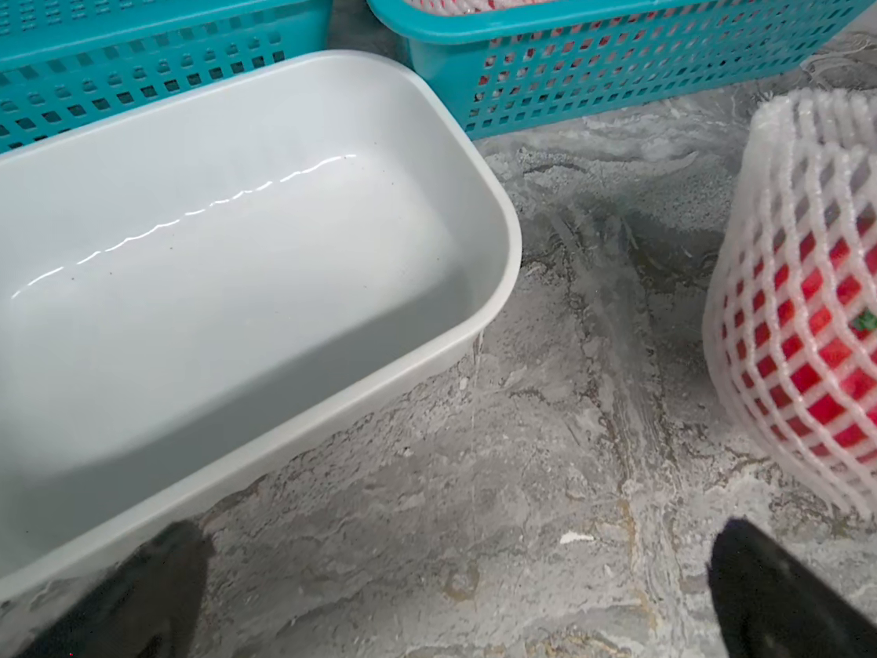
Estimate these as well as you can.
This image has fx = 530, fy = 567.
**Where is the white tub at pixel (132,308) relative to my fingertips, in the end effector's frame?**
Move 163 millimetres left, 49 millimetres down and 158 millimetres forward.

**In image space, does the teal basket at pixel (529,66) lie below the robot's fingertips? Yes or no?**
No.

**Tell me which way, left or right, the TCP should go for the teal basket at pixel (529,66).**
Easy: right.

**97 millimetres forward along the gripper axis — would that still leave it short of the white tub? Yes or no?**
Yes

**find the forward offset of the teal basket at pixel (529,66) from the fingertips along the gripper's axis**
Estimated 219 millimetres.

